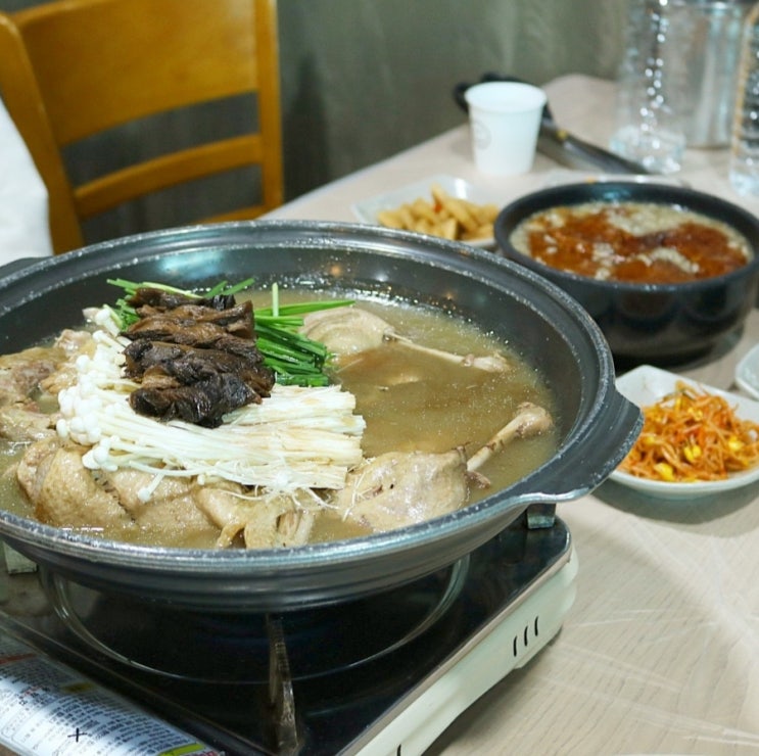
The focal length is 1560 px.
What would you say the width of the white paper cup is?
approx. 0.2 feet

Give the depth of the fried side dish near column 442, row 217 relative to the camera.
approx. 4.1 feet

Does the red spicy soup or the pot handle near column 591, row 454 sit farther from the camera?
the red spicy soup

